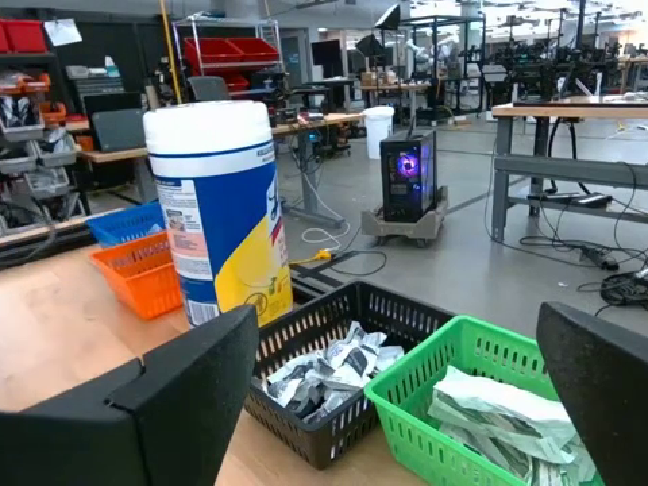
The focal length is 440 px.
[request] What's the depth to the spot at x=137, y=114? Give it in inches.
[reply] It's roughly 87.6 inches from the lens.
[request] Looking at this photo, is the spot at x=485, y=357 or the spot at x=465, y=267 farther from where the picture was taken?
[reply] The spot at x=465, y=267, it's more distant.
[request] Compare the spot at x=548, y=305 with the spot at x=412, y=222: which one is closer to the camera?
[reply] The closer one is the spot at x=548, y=305.
